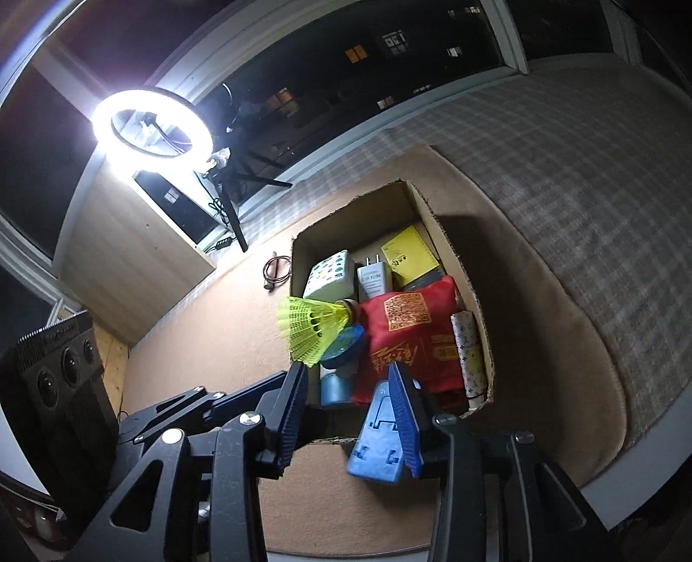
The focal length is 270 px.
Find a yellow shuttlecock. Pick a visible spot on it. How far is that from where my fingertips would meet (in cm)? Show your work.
Where the fingertips would meet: pixel (349, 373), depth ≈ 12.9 cm
Yellow shuttlecock: pixel (311, 324), depth ≈ 21.6 cm
Forward = object depth - fingertip depth = 21.6 - 12.9 = 8.7 cm
Right of the fingertips ≈ -3.0 cm
Down from the fingertips ≈ -1.6 cm
Total distance = sqrt(forward^2 + right^2 + down^2) = sqrt(8.7^2 + (-3.0)^2 + (-1.6)^2) = 9.3 cm
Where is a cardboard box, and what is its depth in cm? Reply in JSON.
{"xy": [380, 213], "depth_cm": 32.5}
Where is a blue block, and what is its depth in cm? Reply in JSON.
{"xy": [376, 457], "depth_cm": 15.1}
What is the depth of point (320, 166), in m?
0.57
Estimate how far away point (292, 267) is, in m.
0.32
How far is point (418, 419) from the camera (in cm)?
7.9
